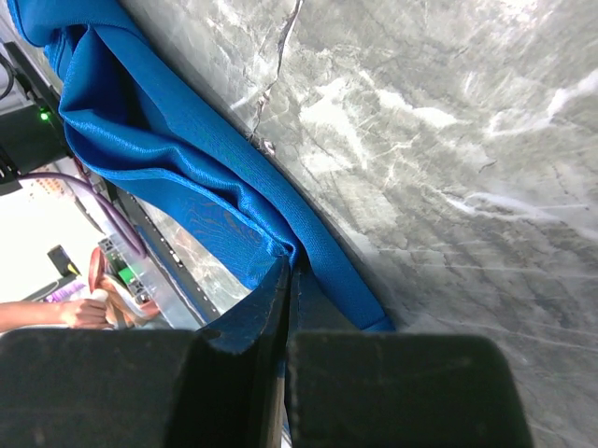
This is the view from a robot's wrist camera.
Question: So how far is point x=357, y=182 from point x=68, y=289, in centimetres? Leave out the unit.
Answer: 259.9

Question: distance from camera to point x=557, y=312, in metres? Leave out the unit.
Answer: 0.078

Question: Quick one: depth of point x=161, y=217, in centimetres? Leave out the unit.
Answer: 31.8

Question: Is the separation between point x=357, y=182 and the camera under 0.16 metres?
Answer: Yes.

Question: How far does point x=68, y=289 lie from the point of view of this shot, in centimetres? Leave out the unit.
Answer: 221.1

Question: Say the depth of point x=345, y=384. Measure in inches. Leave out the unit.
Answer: 1.2

